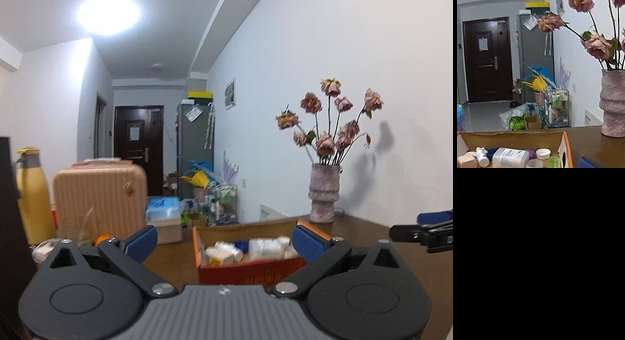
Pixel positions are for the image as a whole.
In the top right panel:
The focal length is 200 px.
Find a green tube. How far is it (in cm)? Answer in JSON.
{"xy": [553, 164], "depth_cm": 46.1}
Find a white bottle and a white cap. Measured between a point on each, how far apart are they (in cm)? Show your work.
White bottle: at (510, 159), depth: about 47.8 cm
White cap: at (543, 153), depth: about 54.9 cm
Offset in the image plane: about 9.2 cm
Depth offset = 54.9 - 47.8 = 7.1 cm
Straight-line distance = sqrt(offset in the image plane^2 + depth offset^2) = sqrt(9.2^2 + 7.1^2) = 11.6 cm
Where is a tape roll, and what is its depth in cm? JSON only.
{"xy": [534, 166], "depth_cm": 48.9}
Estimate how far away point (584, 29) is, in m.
1.46
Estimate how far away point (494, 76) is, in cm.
487.8
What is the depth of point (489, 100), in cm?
504.4
